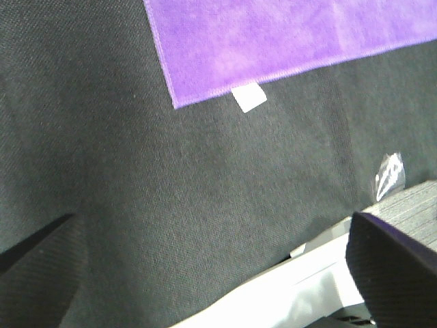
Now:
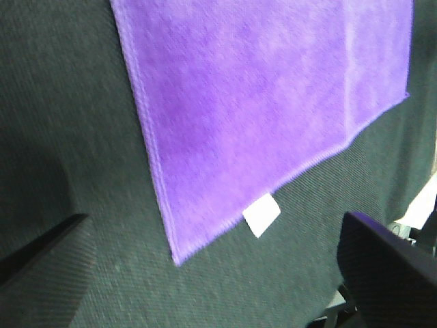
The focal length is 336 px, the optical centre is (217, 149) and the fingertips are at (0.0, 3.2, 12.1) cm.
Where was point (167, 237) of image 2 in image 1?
[168, 89]
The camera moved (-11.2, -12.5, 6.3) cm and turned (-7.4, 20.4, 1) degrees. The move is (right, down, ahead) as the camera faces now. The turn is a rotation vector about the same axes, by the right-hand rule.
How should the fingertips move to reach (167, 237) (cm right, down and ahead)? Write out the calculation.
Same point in image 1: (168, 89)
Lens distortion: small
Without the rotation = (168, 89) rotated by (7.4, -20.4, -1) degrees = (27, 33)
Parallax in y = 33 - 237 = -204 px
Pixels from centre = 33 - 149 = -116 px
Depth = (focal length × move down - pixels from centre × move ahead) / parallax = (336 × (-12.5) - (-116) × 6.3) / (-204) = (-4200 - (-730.8)) / (-204) = -3469.2 / (-204) = 17.0 cm
Right of the camera = (x - centre x) × depth / focal length = (167 - 217) × 17.0 / 336 = -2.5 cm
Down from the camera = (y - centre y) × depth / focal length = (237 - 149) × 17.0 / 336 = 4.5 cm
From the fingertips = (right, down, depth) - fingertips = (-2.5, 4.5, 17.0) - (0.0, 3.2, 12.1) = (-2.5, 1.3, 4.9) cm
Between the fingers? no
